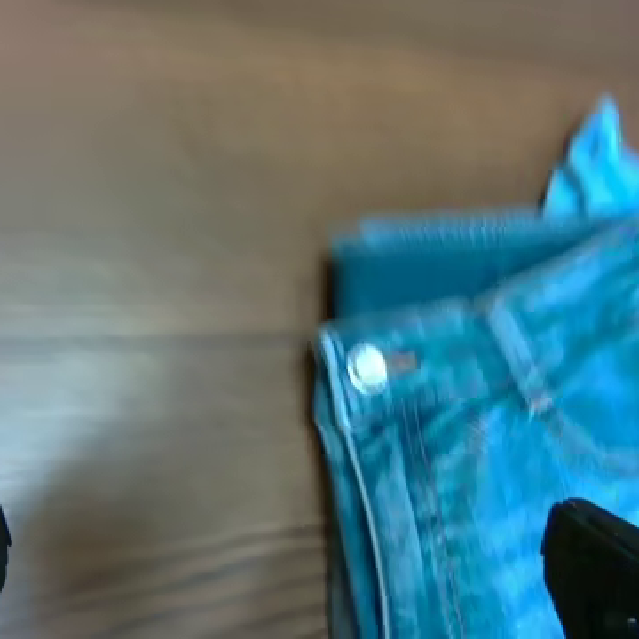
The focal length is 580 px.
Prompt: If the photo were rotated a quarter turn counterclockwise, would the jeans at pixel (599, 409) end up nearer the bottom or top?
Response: top

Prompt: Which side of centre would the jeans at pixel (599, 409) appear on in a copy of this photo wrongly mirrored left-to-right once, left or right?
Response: left

